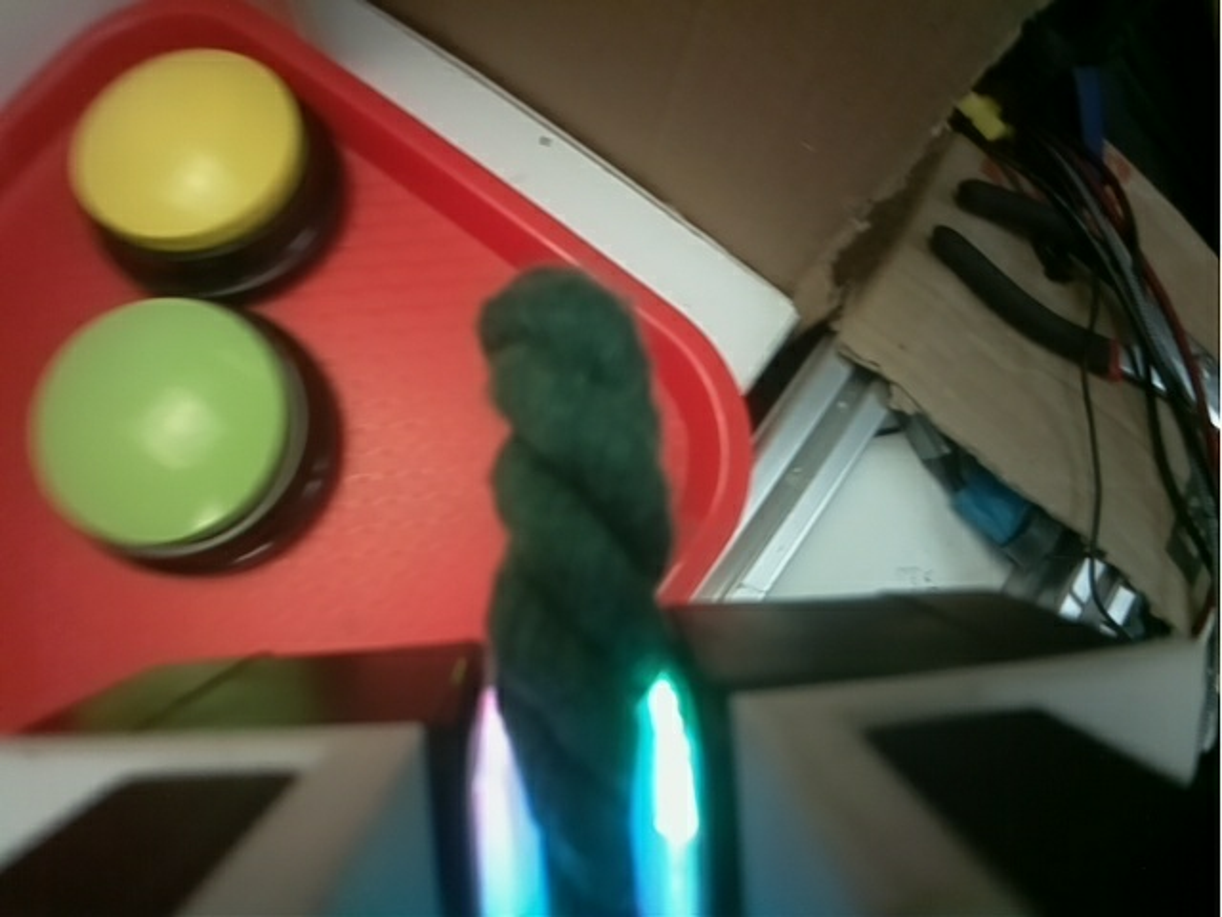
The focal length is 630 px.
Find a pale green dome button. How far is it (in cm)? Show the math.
Position in the image: (163, 426)
Edge pixels: (73, 523), (262, 334)
Span in the image = sqrt((262 - 73)^2 + (523 - 334)^2) = 267 px
Physical span: about 7.3 cm
Depth = focal length * physical span / span in the image = 630 * 7.3 / 267 = 17.2 cm
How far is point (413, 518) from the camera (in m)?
0.203
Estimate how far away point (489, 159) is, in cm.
23.3
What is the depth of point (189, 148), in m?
0.181
